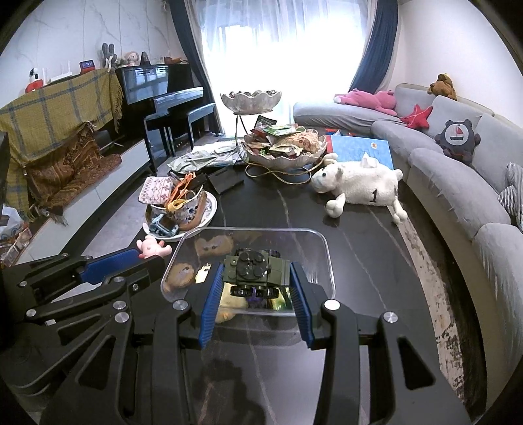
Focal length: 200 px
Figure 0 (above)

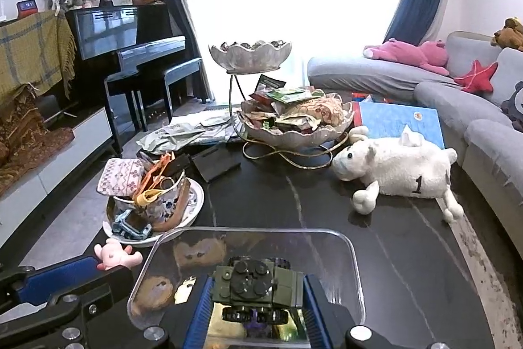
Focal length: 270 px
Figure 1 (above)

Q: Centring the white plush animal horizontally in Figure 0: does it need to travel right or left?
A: left
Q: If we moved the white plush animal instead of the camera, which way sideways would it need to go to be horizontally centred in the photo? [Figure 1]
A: left
